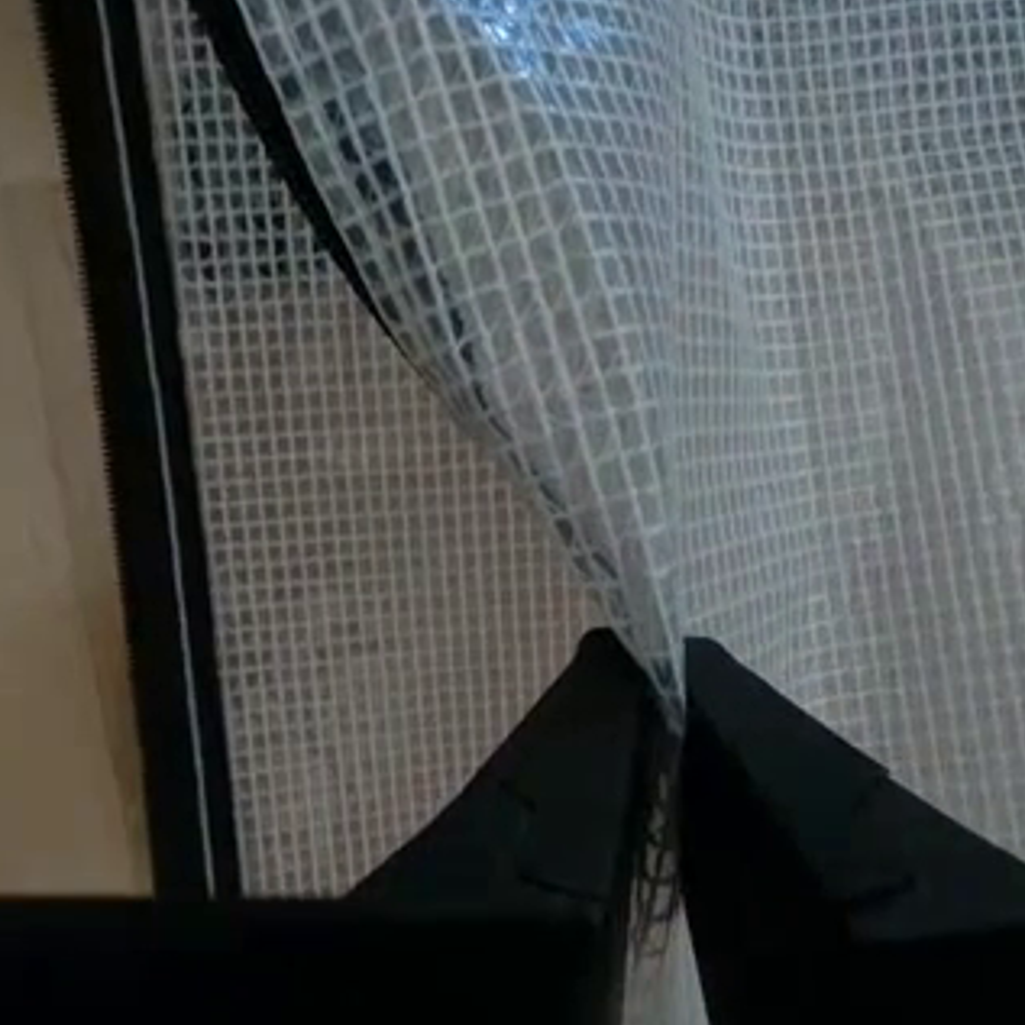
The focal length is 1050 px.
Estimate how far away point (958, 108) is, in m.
0.200
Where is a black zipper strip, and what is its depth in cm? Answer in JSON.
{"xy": [176, 738], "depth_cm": 17.6}
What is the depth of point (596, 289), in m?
0.099
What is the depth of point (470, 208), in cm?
9.7
